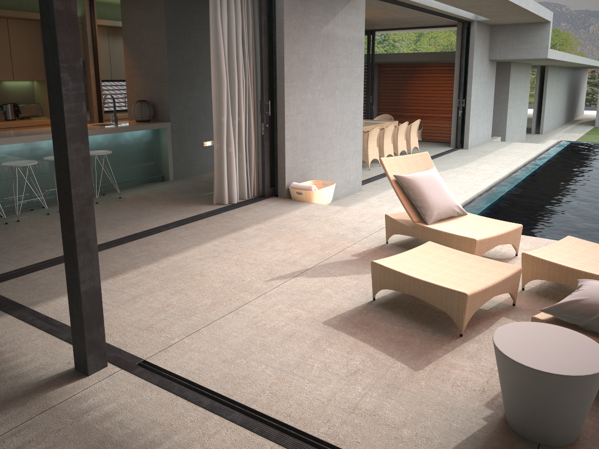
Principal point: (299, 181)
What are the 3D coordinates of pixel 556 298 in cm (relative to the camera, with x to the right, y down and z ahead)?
(187, 85, 376)

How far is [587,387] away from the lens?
213cm

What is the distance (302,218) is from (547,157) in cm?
870

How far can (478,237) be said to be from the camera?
14.0ft

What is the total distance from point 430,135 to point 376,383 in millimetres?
16879

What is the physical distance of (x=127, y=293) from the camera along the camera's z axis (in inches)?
153

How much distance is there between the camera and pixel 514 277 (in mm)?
3515

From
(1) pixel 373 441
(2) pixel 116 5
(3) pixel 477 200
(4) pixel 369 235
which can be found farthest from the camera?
(2) pixel 116 5

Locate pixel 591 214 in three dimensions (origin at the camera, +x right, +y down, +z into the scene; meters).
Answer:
(4.07, 0.46, 7.21)

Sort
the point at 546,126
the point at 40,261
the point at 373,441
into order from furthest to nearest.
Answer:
the point at 546,126, the point at 40,261, the point at 373,441

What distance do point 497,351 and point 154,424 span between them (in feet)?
5.23

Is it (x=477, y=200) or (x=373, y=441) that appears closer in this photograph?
(x=373, y=441)

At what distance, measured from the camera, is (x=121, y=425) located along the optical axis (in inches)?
93.5

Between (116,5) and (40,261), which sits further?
(116,5)

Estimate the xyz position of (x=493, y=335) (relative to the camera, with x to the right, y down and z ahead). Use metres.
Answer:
(0.91, 0.72, 2.43)

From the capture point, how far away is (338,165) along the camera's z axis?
800cm

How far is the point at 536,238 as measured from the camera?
16.9 feet

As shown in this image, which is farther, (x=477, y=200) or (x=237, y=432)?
(x=477, y=200)

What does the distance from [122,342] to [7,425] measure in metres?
0.83

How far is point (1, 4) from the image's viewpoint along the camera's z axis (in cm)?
822

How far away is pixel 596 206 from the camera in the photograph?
7631 mm

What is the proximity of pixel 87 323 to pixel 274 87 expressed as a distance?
452 centimetres

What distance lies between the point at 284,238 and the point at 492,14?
9.07m
